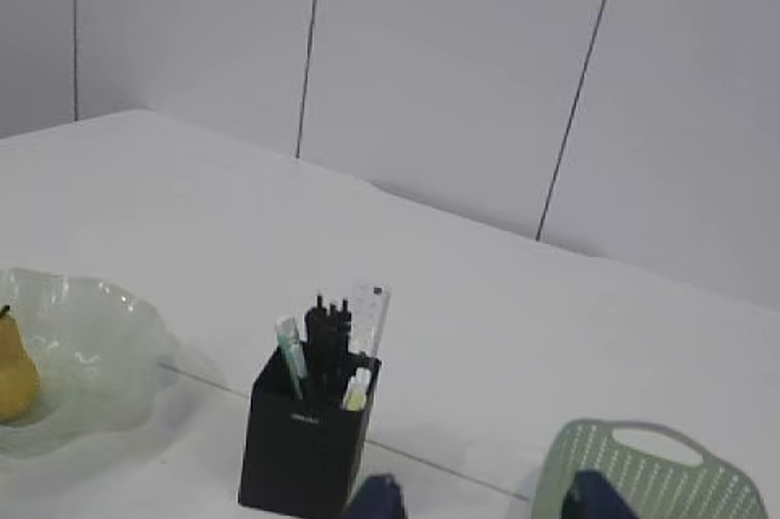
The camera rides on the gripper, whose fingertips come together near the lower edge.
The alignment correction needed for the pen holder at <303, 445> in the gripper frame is 11.3 centimeters to the left and 22.2 centimeters down.
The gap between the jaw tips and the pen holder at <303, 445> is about 43.9 centimeters.
